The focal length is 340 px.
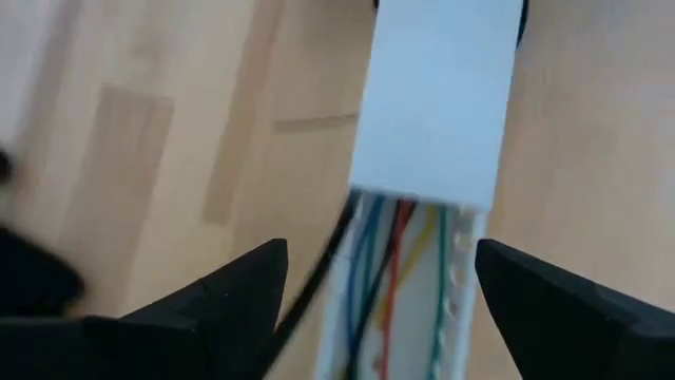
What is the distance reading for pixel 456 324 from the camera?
0.191 m

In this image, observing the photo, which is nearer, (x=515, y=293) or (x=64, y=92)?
(x=515, y=293)

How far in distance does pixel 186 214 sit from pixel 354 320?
0.114m

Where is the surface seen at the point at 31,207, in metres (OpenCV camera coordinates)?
(-0.181, 0.008, 0.197)

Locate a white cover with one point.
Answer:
[438, 95]

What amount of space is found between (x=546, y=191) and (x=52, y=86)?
0.301m

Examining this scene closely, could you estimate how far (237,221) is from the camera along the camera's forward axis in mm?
196

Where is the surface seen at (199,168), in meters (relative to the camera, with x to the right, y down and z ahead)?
(-0.082, -0.015, 0.198)

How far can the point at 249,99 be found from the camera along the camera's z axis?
0.202 m

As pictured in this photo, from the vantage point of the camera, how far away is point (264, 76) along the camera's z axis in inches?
7.99

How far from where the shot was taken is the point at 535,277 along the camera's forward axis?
7.4 centimetres

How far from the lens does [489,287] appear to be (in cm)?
8.5

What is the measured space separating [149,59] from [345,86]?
0.393 feet

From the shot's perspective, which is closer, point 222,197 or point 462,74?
point 462,74

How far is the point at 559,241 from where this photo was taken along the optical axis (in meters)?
0.195

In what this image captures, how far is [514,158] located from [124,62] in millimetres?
239

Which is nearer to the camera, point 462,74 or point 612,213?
point 462,74

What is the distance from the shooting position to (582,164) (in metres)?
0.199
